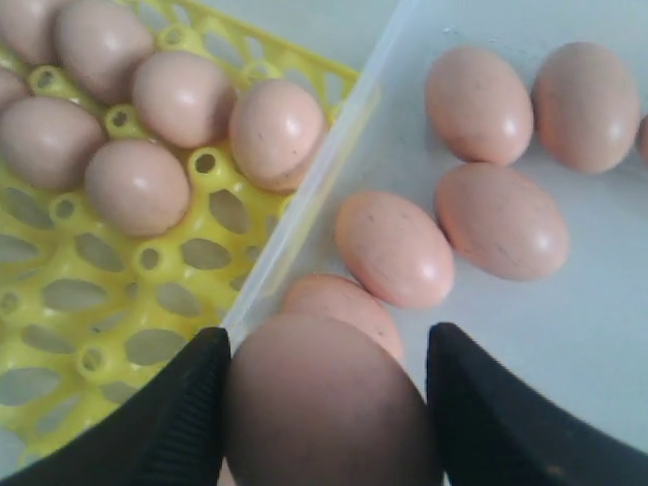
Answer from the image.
est. distance point (x=533, y=185) to the brown egg at pixel (x=325, y=407) (cm) = 15
the brown egg at pixel (x=325, y=407) depth value (cm) = 9
greater camera distance (point (x=521, y=250), point (x=464, y=444)) = point (x=521, y=250)
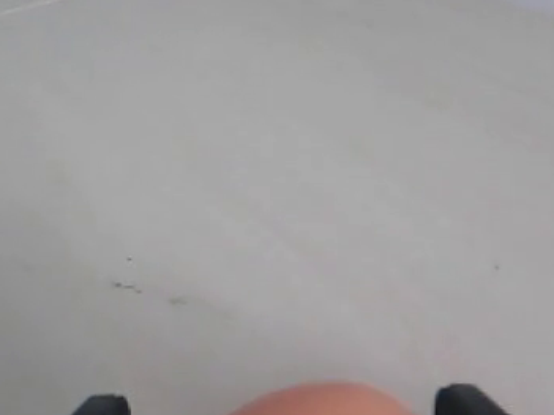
est. distance point (x=521, y=262) to point (x=155, y=133) (cm) = 21
point (x=155, y=133) depth value (cm) = 43
greater camera distance (point (x=65, y=210), point (x=521, y=262)) = point (x=65, y=210)
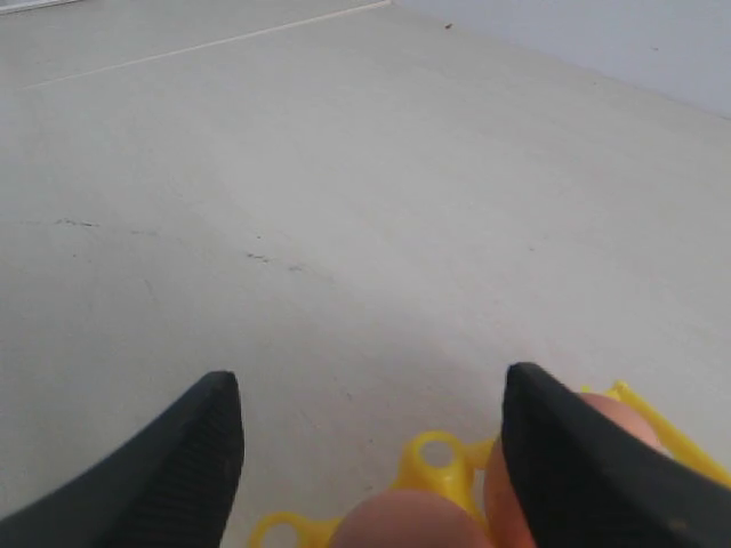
est. distance the yellow tray at pixel (x=468, y=462) to point (x=399, y=312) (cm) = 12
the yellow tray at pixel (x=468, y=462) depth value (cm) = 16
greater camera distance (point (x=604, y=191), point (x=192, y=297)) = point (x=604, y=191)
